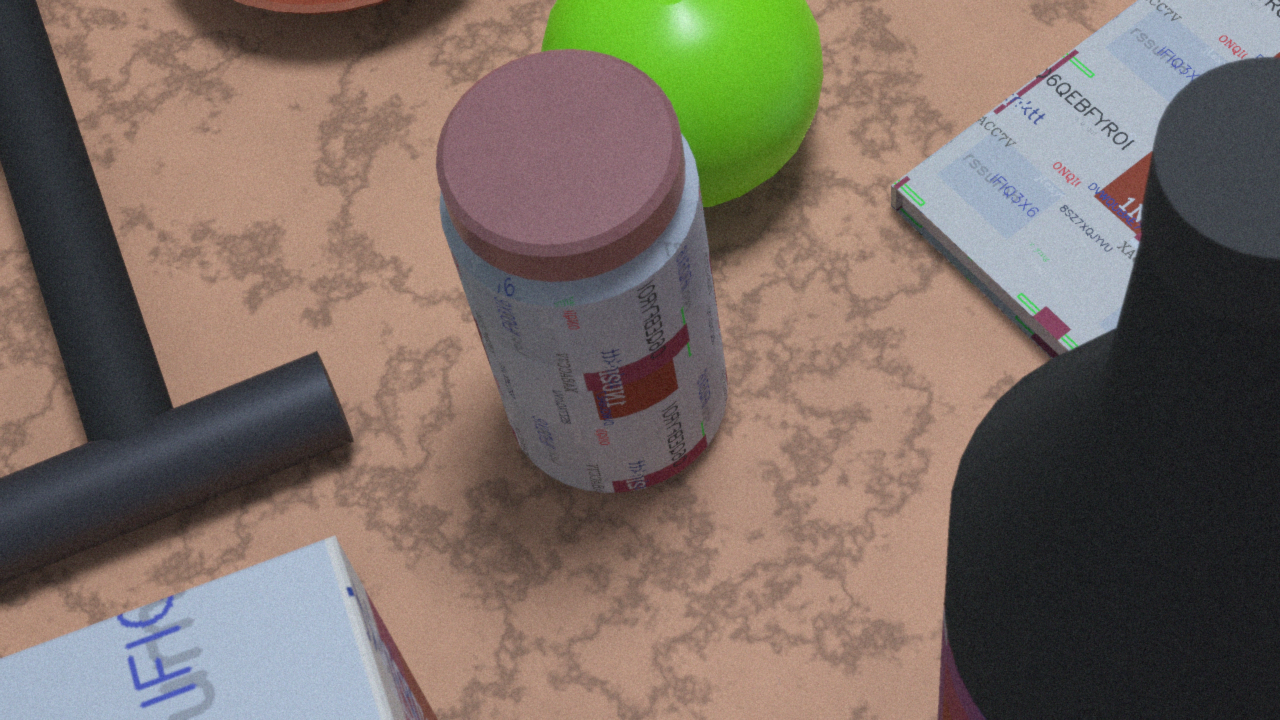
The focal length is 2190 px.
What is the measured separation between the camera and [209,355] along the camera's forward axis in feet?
2.06

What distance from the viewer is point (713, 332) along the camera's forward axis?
557 millimetres

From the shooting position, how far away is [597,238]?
48.3 centimetres

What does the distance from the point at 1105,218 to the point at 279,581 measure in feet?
1.05

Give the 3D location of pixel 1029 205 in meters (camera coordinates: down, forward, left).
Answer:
(-0.043, 0.608, -0.108)

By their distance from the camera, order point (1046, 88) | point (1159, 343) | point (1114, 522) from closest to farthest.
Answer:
point (1159, 343), point (1114, 522), point (1046, 88)

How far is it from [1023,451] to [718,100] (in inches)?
9.50

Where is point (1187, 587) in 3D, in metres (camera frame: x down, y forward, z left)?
(0.035, 0.335, -0.084)

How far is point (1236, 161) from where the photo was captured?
0.27 meters

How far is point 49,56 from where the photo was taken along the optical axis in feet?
2.17

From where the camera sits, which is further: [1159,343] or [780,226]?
[780,226]

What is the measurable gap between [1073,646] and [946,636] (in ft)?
0.19

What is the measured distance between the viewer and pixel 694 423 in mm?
573

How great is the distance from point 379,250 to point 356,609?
0.30 meters

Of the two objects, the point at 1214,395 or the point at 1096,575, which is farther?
the point at 1096,575

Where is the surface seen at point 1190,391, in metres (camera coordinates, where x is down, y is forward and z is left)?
(0.004, 0.301, -0.076)

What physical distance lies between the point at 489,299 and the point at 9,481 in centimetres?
16.1

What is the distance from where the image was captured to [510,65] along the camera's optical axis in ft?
1.66

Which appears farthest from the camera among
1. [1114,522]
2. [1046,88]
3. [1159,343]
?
[1046,88]

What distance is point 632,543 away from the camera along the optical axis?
0.59 meters

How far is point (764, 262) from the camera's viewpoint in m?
0.62

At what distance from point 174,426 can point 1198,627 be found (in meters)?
0.33
